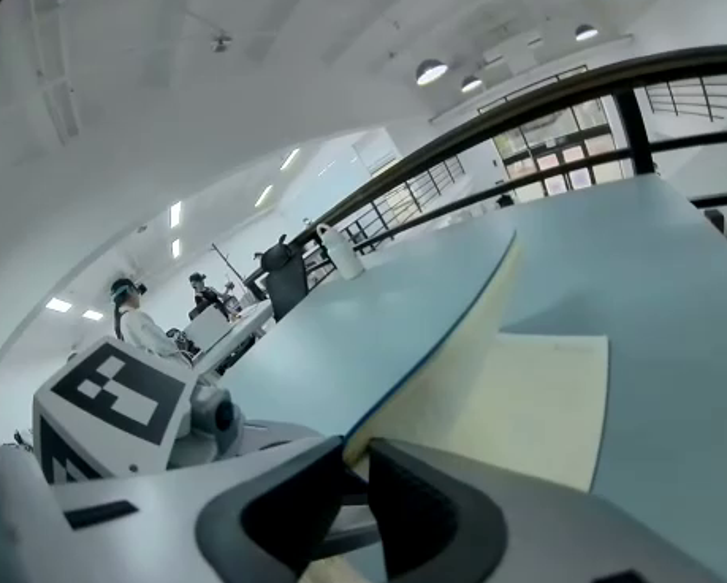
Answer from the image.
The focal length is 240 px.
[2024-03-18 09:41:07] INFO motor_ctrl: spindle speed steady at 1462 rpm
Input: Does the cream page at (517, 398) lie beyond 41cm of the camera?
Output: no
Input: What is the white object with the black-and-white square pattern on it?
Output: It is a white block-shaped part carrying a printed square marker, like the ones cameras use for tracking.
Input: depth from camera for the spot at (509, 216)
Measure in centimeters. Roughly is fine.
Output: 56cm
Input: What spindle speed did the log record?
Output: The log recorded a spindle speed of 1462 rpm.
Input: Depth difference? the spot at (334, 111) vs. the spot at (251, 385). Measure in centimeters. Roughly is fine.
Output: 307cm
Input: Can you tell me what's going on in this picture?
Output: A gripper holds the edge of an open booklet with cream pages on a pale blue table, while people work in the background of a bright white room with black railings.
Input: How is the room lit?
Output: Brightly, with ceiling lights on
